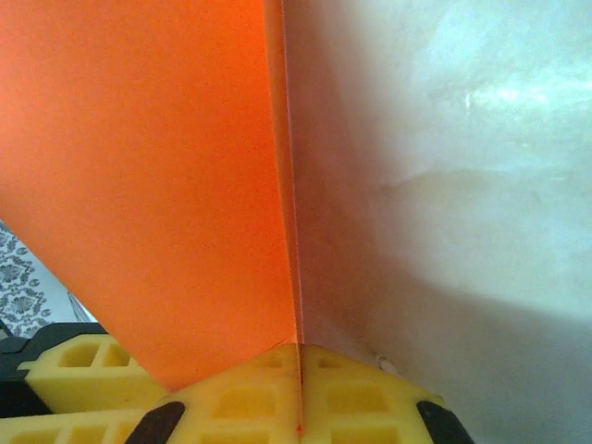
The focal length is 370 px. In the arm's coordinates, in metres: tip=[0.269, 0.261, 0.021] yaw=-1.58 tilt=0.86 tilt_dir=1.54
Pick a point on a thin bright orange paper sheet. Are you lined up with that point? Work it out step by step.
Thin bright orange paper sheet: pixel (141, 189)
Spot straight below the gripper: (329, 342)
Error right in the image ≈ -0.021 m
Error up in the image ≈ 0.047 m
Image right, in the arm's axes = (cos(yaw), sin(yaw)) = (cos(-1.58), sin(-1.58)) = (-0.009, -1.000)
Image up, in the arm's axes = (-sin(yaw), cos(yaw)) = (1.000, -0.009)
Move = error right * image right + error up * image up = -0.021 * (-0.009, -1.000) + 0.047 * (1.000, -0.009) = (0.047, 0.021) m
Target = tip + move = (0.269, 0.261) + (0.047, 0.021) = (0.316, 0.282) m
Distance to move = sqrt(0.047^2 + 0.021^2) = 0.051 m
Lined up (within 0.02 m)? 0.051 >= 0.02, so no
